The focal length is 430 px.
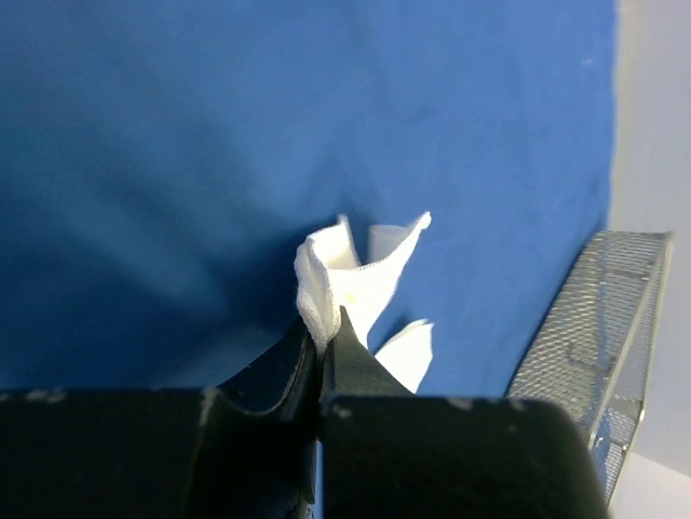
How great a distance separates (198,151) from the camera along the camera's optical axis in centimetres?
11.4

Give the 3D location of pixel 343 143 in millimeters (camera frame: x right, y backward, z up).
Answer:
(0, -152, 43)

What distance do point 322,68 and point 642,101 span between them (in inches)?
15.65

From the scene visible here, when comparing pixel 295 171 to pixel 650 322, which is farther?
pixel 650 322

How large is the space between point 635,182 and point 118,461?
0.55 metres

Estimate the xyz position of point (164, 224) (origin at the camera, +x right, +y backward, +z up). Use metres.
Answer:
(-0.047, -0.112, 0.011)

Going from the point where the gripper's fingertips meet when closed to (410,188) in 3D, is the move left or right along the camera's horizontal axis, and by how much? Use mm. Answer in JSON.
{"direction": "right", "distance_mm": 35}

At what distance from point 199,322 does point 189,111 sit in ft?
0.19

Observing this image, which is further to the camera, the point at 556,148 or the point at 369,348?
the point at 556,148

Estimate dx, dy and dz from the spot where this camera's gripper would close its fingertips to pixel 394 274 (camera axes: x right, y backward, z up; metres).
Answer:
(0.024, -0.010, 0.013)

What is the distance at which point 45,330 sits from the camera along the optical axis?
0.10 metres

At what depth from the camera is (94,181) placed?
0.320ft

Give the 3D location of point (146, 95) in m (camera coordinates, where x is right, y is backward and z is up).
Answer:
(-0.048, -0.102, 0.041)

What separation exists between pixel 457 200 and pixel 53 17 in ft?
0.58

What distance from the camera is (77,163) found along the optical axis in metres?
0.09

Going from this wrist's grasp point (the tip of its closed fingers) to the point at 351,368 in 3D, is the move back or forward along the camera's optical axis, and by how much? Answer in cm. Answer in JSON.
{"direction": "back", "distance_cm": 6.1}

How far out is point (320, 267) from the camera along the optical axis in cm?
12.7

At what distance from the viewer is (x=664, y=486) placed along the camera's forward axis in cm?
85.3

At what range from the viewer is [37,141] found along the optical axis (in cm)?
8.8

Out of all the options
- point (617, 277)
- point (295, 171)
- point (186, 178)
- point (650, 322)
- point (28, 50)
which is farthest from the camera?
point (650, 322)

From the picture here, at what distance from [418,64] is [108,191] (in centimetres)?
13.0

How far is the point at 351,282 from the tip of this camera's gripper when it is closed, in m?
0.01

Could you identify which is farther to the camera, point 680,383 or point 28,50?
point 680,383

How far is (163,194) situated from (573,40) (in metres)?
0.30

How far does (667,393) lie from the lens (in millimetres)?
686

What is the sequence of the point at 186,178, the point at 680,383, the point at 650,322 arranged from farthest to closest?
the point at 680,383, the point at 650,322, the point at 186,178

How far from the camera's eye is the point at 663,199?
0.45 meters
